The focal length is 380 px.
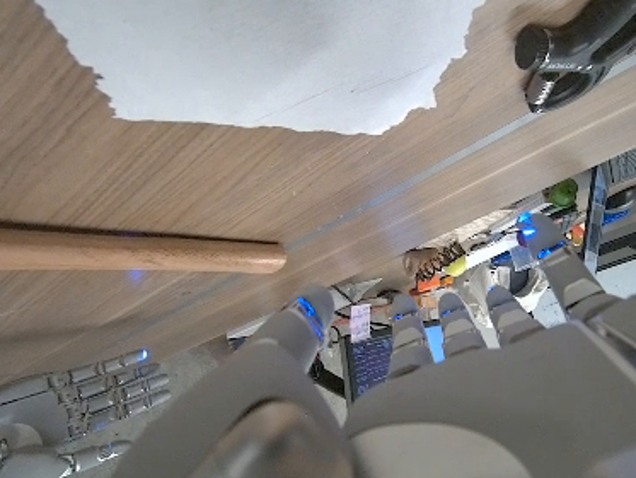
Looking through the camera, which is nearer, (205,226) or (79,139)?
(79,139)

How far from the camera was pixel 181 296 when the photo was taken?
0.589 m

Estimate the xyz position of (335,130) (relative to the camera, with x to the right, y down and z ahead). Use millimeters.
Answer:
(16, -75, 293)

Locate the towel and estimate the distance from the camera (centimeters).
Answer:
(271, 16), 19.6 centimeters

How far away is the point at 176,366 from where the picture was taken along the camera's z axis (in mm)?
1169

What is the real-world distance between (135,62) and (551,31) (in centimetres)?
24.5

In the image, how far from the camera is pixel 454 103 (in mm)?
289

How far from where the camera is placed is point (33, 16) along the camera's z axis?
182 millimetres

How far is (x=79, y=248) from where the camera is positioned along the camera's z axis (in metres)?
0.333

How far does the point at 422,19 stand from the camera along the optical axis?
210 millimetres

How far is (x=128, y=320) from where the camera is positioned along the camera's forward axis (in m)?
0.640

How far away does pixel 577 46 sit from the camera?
0.227 m

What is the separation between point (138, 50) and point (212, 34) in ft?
0.113

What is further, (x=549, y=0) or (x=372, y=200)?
(x=372, y=200)

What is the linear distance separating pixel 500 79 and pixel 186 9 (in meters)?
0.214

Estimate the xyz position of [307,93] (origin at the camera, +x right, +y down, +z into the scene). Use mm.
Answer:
(-4, -85, 249)

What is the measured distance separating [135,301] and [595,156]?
655mm

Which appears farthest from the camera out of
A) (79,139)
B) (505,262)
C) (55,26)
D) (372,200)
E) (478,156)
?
(505,262)
